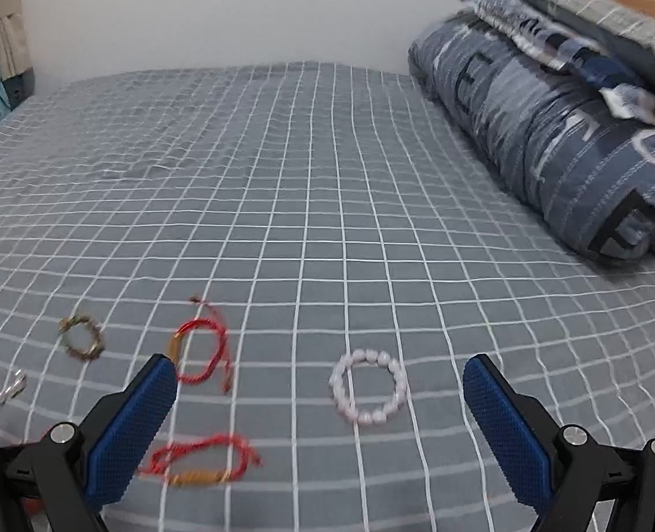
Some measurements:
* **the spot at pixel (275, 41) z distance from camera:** 37.1 inches
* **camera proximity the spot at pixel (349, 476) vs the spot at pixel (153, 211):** The spot at pixel (349, 476)
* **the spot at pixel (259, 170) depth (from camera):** 23.7 inches
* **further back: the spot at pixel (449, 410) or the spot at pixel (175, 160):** The spot at pixel (175, 160)
